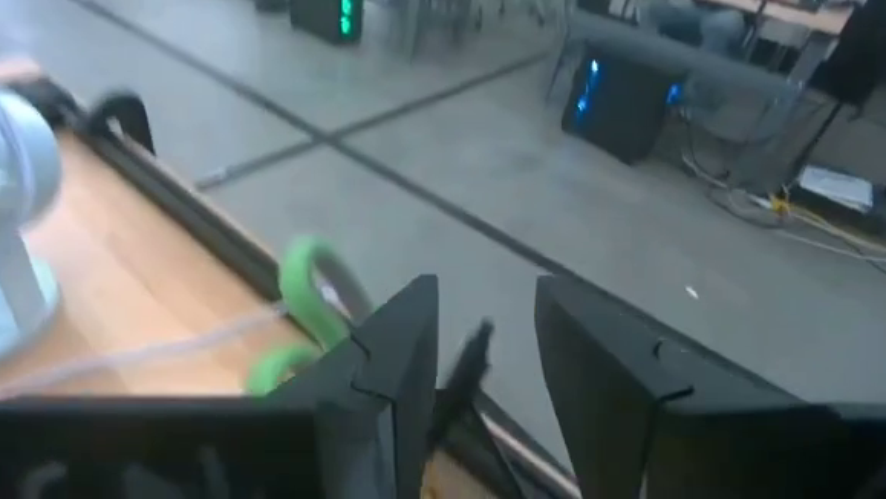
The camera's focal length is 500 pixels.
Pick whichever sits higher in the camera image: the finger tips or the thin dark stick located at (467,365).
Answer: The finger tips.
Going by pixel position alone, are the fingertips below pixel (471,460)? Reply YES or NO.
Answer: NO.
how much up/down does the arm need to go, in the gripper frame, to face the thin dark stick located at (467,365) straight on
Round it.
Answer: 7 centimeters down.
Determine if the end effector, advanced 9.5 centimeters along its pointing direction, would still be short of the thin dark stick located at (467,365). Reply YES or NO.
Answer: NO.
